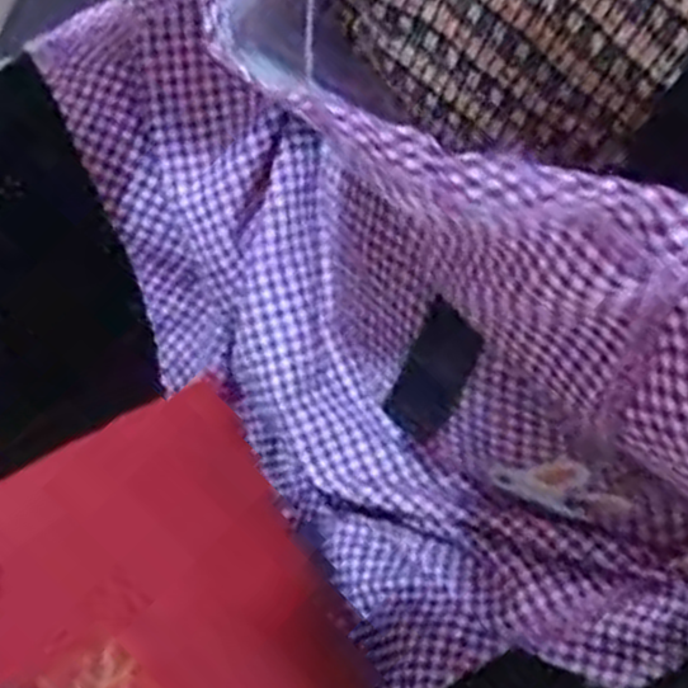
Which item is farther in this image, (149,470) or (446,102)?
(149,470)

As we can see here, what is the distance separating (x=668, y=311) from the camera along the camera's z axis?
265mm

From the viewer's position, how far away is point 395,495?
446mm

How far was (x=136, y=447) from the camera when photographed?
1.117 ft

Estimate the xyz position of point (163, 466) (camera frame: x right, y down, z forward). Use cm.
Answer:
(-6.2, 4.2, 34.5)

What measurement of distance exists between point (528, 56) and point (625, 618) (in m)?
0.249

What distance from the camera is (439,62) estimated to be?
10.89 inches

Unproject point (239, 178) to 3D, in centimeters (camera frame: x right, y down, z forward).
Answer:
(-4.7, -7.3, 45.2)

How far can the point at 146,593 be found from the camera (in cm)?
32.6

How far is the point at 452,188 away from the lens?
25.0 cm

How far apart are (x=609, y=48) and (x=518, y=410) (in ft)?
0.574

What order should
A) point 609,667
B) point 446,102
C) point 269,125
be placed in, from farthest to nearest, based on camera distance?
point 269,125, point 609,667, point 446,102

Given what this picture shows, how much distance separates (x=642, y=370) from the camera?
285 mm

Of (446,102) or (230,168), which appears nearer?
(446,102)

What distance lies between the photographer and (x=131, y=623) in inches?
12.50

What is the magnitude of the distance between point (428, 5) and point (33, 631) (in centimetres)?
21.0

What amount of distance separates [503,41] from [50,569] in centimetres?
20.1

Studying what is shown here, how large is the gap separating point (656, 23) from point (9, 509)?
22.5cm

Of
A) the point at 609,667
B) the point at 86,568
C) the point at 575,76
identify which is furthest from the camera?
the point at 609,667

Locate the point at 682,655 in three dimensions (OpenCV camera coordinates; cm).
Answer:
(13.7, 12.7, 41.0)

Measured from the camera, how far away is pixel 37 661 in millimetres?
292

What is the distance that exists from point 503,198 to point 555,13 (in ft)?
0.150
